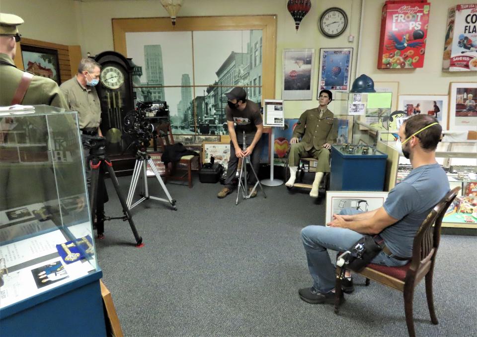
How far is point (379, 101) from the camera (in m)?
3.239
